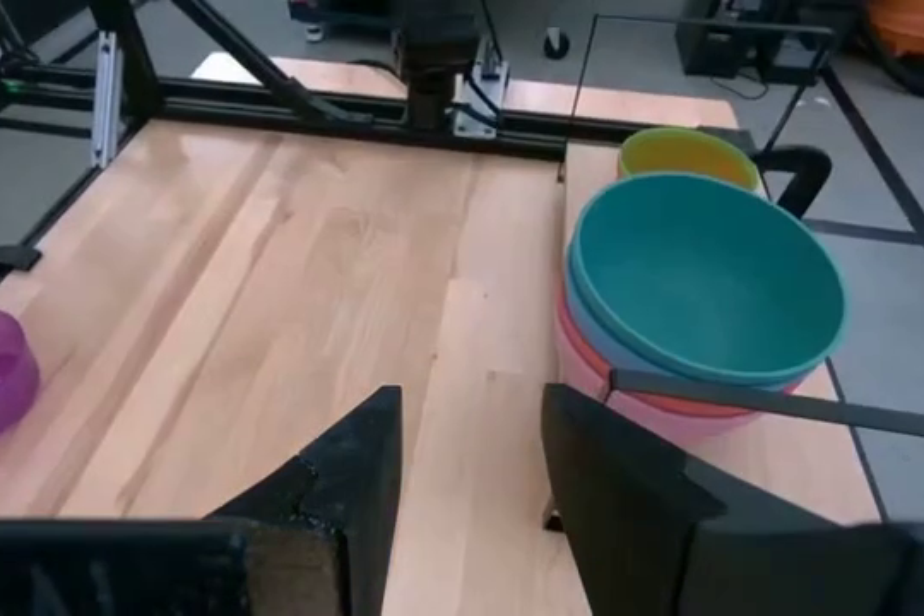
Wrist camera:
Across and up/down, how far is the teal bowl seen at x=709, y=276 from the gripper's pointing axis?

18.4 cm right / 5.0 cm down

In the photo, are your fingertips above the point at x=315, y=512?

yes

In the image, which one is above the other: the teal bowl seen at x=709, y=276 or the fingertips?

the teal bowl seen at x=709, y=276

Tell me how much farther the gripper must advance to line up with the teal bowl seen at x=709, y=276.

approximately 25.7 cm

